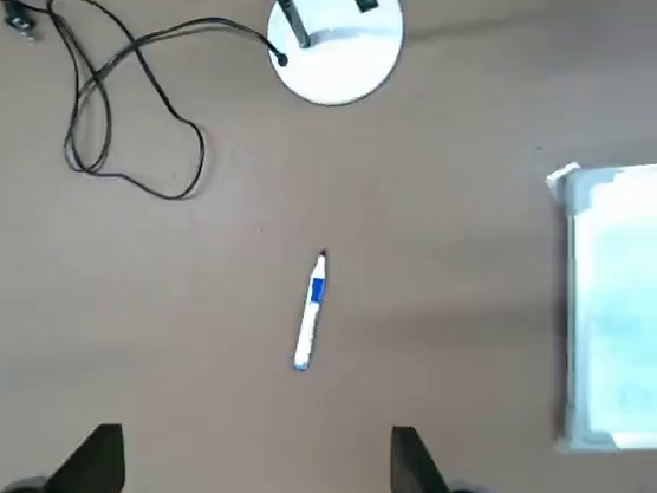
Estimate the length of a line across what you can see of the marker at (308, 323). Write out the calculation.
Actual span ≈ 13.7 cm
Edge pixels: (300, 370), (323, 251)
Span in the image = √((323 − 300)² + (370 − 251)²) = 121 px
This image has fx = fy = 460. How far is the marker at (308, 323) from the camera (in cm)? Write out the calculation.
Depth = focal length × actual span / span in the image = 460 × 13.7 / 121 = 52.1 cm
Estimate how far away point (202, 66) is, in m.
0.499
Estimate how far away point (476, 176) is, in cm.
47.9
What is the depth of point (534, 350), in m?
0.494
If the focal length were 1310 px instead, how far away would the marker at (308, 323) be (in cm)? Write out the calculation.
Depth = focal length × actual span / span in the image = 1310 × 13.7 / 121 = 148.3 cm
